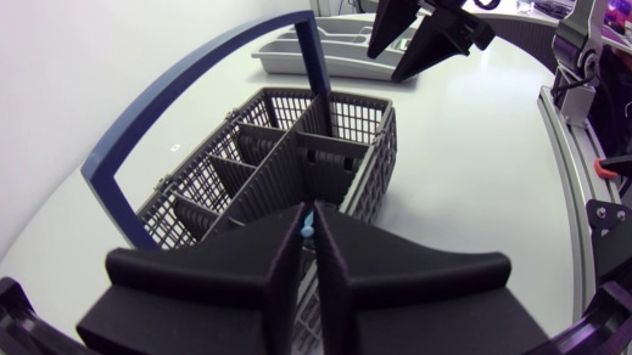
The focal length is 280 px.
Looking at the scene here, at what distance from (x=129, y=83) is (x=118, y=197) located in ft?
2.148

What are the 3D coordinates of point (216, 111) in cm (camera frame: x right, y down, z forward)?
(-20.0, -12.9, 51.4)

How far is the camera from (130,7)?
1.568ft

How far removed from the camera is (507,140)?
338 mm

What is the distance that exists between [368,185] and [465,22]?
16.4 centimetres

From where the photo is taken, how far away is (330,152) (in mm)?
238

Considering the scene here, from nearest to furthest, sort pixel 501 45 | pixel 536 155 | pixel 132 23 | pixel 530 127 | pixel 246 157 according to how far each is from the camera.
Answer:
pixel 246 157 < pixel 536 155 < pixel 530 127 < pixel 132 23 < pixel 501 45

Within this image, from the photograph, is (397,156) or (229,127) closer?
(229,127)

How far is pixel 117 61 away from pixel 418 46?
669mm

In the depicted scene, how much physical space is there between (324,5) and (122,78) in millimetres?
752

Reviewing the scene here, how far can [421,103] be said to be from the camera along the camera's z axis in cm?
42.9

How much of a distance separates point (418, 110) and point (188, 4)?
2.332 ft

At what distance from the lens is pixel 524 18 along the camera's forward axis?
803 millimetres

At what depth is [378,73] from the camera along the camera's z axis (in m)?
0.481

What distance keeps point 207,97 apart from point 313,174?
1.399 ft

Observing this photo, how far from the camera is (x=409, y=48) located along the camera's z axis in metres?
0.227

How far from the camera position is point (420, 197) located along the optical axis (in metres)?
0.305

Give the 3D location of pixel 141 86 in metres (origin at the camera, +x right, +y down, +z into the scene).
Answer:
(-0.463, -0.227, 0.597)

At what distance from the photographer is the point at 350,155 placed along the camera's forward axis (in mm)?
230

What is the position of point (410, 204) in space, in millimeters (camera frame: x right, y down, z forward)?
(107, 33, 300)

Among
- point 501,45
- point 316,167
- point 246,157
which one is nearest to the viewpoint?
point 316,167

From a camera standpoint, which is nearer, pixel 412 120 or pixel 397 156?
pixel 397 156

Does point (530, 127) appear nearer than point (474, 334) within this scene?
No
